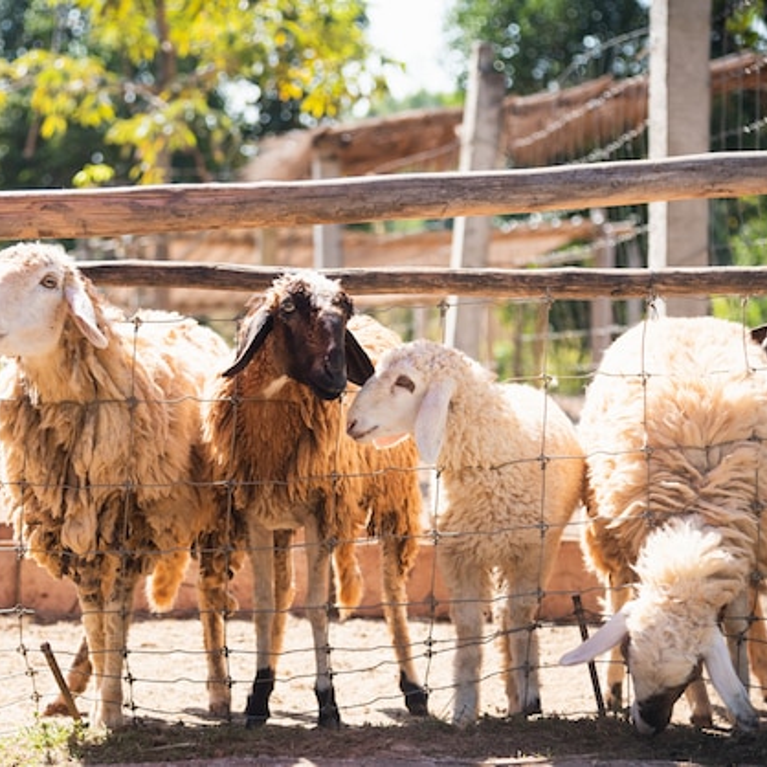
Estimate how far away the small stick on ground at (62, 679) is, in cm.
449.6
